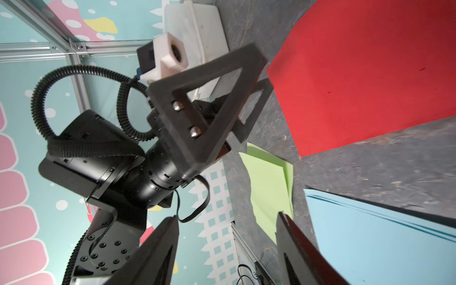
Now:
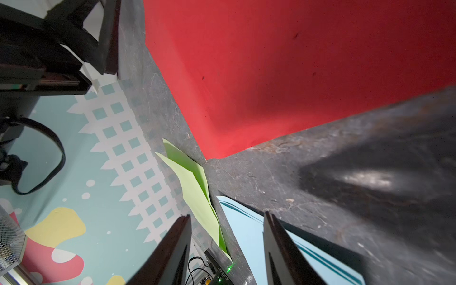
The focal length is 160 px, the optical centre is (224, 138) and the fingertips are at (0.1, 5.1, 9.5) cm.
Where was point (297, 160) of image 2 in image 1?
[410, 147]
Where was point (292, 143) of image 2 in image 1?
[408, 135]
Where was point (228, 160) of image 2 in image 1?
[330, 155]
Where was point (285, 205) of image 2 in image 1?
[390, 188]
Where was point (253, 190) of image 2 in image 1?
[354, 179]
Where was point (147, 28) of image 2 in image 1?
[276, 60]
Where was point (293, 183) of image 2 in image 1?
[403, 167]
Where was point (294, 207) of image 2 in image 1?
[400, 188]
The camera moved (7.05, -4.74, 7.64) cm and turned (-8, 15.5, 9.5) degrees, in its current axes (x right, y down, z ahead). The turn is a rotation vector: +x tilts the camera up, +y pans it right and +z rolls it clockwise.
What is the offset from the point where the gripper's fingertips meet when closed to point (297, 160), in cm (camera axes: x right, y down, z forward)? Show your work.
In image 1: (410, 147)
Lens distortion: small
Without the rotation = (410, 147) rotated by (8, -15.5, -9.5) degrees = (330, 104)
Disparity in y = 104 − 160 = -56 px
Pixels from centre = 104 − 138 = -34 px
Depth = (focal length × move down − pixels from centre × move ahead) / disparity = (160 × (-4.74) − (-34) × 7.64) / (-56) = (-758.4 − (-259.76)) / (-56) = -498.64 / (-56) = 8.9 cm
Right of the camera = (x − centre x) × depth / focal length = (297 − 224) × 8.9 / 160 = 4.1 cm
Down from the camera = (y − centre y) × depth / focal length = (160 − 138) × 8.9 / 160 = 1.2 cm
Offset = (right, down, depth) − fingertips = (4.1, 1.2, 8.9) − (0.1, 5.1, 9.5) = (4.0, -3.9, -0.6) cm
Would the fingertips close on that exact spot? no
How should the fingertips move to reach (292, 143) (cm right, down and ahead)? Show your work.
In image 1: (408, 135)
Lens distortion: small
Without the rotation = (408, 135) rotated by (8, -15.5, -9.5) degrees = (329, 94)
Disparity in y = 94 − 143 = -49 px
Pixels from centre = 94 − 138 = -44 px
Depth = (focal length × move down − pixels from centre × move ahead) / disparity = (160 × (-4.74) − (-44) × 7.64) / (-49) = (-758.4 − (-336.16)) / (-49) = -422.24 / (-49) = 8.6 cm
Right of the camera = (x − centre x) × depth / focal length = (292 − 224) × 8.6 / 160 = 3.7 cm
Down from the camera = (y − centre y) × depth / focal length = (143 − 138) × 8.6 / 160 = 0.3 cm
Offset = (right, down, depth) − fingertips = (3.7, 0.3, 8.6) − (0.1, 5.1, 9.5) = (3.6, -4.8, -0.9) cm
Would the fingertips close on that exact spot? no
